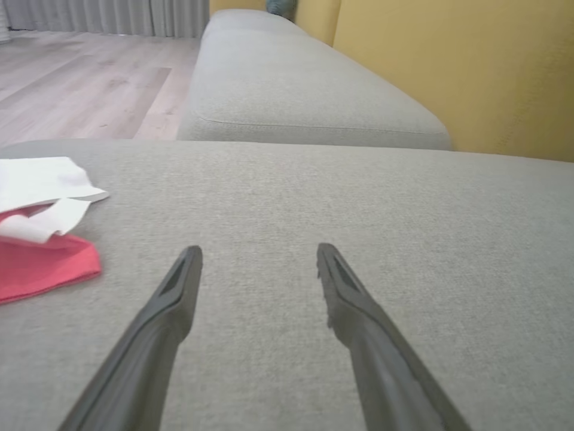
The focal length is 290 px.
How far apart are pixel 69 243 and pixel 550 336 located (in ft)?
1.01

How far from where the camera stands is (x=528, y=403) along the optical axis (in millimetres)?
151

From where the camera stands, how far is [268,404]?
0.13m

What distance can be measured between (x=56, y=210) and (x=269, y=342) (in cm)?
16.7

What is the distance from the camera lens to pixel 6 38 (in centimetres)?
224.8

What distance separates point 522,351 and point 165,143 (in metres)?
0.37

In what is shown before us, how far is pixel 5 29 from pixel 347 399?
3.62 meters

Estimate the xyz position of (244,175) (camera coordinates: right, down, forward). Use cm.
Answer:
(-4.2, -3.9, 28.8)

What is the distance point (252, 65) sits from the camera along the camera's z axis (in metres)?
0.72

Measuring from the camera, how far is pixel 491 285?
209mm

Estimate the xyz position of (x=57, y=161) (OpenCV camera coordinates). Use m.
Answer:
(-0.202, -0.048, 0.238)

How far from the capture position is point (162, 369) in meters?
0.07

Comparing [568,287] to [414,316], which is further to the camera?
[568,287]

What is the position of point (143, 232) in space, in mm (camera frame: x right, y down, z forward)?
(-105, 12, 205)

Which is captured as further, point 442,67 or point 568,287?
point 442,67

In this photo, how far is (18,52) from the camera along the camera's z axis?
79.53 inches

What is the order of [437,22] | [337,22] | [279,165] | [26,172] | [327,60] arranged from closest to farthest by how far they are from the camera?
[26,172]
[279,165]
[437,22]
[327,60]
[337,22]

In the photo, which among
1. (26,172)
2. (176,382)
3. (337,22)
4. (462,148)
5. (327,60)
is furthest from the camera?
(337,22)

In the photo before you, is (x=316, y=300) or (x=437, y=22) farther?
(x=437, y=22)

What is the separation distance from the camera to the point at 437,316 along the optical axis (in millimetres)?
183

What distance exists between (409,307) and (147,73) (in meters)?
2.21

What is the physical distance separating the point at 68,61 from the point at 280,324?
261.5 cm

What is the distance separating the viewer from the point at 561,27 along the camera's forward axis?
19.30 inches
